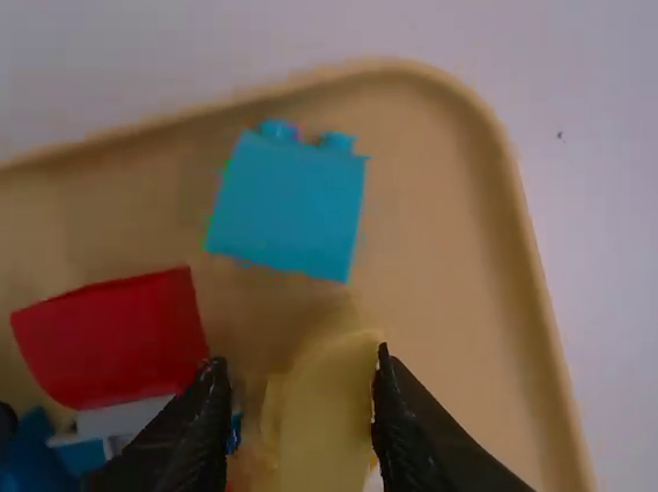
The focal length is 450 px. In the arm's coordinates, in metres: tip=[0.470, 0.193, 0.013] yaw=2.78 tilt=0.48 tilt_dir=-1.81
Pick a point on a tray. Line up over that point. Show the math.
Tray: at (16, 232)
Spot straight below the gripper: (300, 380)
Error right in the picture ≈ -0.084 m
Error up in the picture ≈ 0.031 m
Picture right, in the arm's axes = (cos(yaw), sin(yaw)) = (cos(2.78), sin(2.78)) = (-0.935, 0.354)
Picture up, in the arm's axes = (-sin(yaw), cos(yaw)) = (-0.354, -0.935)
Move = error right · picture right + error up · picture up = -0.084 · (-0.935, 0.354) + 0.031 · (-0.354, -0.935) = (0.068, -0.059) m
New position = tip + move = (0.470, 0.193) + (0.068, -0.059) = (0.538, 0.134) m
Distance to move = √(0.068² + (-0.059)²) = 0.090 m
Lined up to begin with (within 0.02 m)? 0.090 ≥ 0.02, so no
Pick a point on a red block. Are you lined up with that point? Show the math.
Red block: at (111, 342)
Spot straight below the gripper: (300, 380)
Error right in the picture ≈ -0.044 m
Error up in the picture ≈ 0.007 m
Picture right, in the arm's axes = (cos(yaw), sin(yaw)) = (cos(2.78), sin(2.78)) = (-0.935, 0.354)
Picture up, in the arm's axes = (-sin(yaw), cos(yaw)) = (-0.354, -0.935)
Move = error right · picture right + error up · picture up = -0.044 · (-0.935, 0.354) + 0.007 · (-0.354, -0.935) = (0.039, -0.022) m
New position = tip + move = (0.470, 0.193) + (0.039, -0.022) = (0.509, 0.171) m
Distance to move = √(0.039² + (-0.022)²) = 0.045 m
Lined up (within 0.02 m)? 0.045 ≥ 0.02, so no
